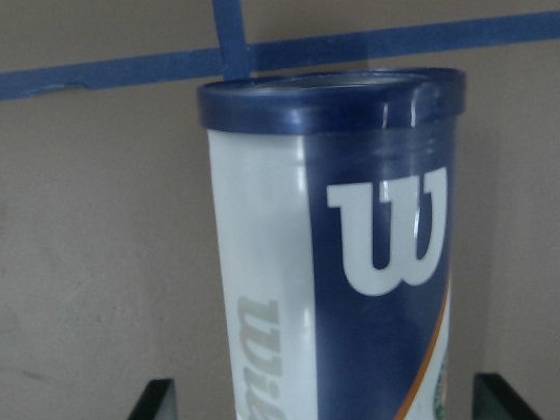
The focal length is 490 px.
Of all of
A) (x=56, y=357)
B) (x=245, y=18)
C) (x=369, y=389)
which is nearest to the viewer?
(x=369, y=389)

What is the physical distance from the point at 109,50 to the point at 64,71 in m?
0.019

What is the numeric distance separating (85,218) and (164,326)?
57 millimetres

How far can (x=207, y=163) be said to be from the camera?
19.3 cm

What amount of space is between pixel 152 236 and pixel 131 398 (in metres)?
0.081

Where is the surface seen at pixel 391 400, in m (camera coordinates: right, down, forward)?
(0.032, 0.055, 0.139)

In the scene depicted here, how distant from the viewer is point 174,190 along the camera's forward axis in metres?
0.196

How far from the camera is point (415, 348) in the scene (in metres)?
0.137

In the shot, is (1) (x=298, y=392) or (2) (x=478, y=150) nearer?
(1) (x=298, y=392)

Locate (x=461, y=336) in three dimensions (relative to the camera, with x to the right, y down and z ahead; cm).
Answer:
(8.1, 5.6, 21.6)

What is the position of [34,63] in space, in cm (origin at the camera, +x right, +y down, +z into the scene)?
(-9.1, -5.4, 18.1)

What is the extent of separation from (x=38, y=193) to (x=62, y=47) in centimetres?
5.8

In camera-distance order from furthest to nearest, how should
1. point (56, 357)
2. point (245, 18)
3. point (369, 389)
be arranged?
1. point (56, 357)
2. point (245, 18)
3. point (369, 389)

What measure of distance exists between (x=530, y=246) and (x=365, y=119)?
0.421 feet

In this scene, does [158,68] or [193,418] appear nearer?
[158,68]

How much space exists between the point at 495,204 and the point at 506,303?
0.153 ft

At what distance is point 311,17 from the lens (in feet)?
0.581

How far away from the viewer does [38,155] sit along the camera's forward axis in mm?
192

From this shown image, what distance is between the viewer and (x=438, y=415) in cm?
15.6

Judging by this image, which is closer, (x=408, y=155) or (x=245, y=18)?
(x=408, y=155)

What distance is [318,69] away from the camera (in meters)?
0.183

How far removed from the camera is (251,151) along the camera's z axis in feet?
0.405

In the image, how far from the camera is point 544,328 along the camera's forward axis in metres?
0.215
